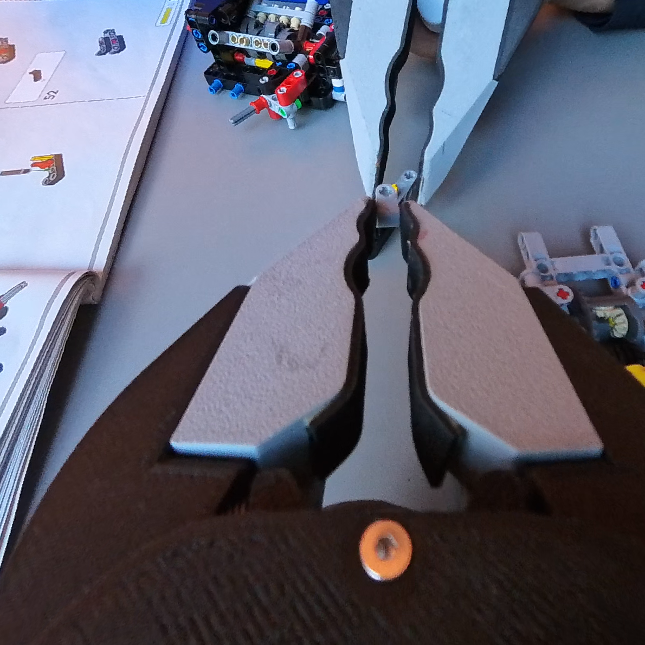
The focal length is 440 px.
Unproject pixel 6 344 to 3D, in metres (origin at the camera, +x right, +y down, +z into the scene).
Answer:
(-0.119, 0.004, 0.196)

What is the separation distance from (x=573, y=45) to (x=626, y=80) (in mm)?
46

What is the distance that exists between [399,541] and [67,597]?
38 mm

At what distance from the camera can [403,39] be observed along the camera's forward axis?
16.3 centimetres

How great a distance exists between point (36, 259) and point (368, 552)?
226mm

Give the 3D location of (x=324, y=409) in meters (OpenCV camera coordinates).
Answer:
(0.002, 0.013, 0.074)

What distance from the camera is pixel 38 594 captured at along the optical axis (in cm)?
6.2

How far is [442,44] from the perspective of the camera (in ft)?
0.524

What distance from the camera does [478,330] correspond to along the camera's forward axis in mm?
82

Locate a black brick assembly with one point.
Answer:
(264, 51)

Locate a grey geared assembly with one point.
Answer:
(630, 316)

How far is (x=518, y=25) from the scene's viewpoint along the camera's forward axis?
149mm

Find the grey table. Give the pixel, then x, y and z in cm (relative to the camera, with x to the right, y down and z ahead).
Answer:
(602,147), at (15.3, -9.5, 20.3)

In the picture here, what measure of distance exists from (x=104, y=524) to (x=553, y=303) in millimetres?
82

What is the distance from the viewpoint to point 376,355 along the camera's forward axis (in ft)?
0.598

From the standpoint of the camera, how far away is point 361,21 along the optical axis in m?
0.166

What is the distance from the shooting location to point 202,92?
0.271 meters
